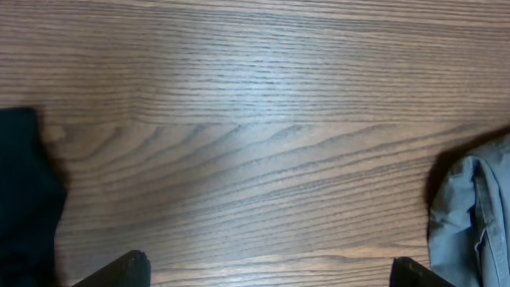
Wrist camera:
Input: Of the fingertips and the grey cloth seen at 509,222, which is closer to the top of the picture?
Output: The grey cloth seen at 509,222 is closer to the top edge than the fingertips.
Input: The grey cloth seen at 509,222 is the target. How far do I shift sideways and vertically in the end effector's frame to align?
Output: The in-plane displacement from the gripper axis to the grey cloth seen at 509,222 amounts to 21.9 centimeters to the right and 11.5 centimeters down.
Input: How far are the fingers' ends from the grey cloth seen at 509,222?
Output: The fingertips are 30.0 centimeters from the grey cloth seen at 509,222.
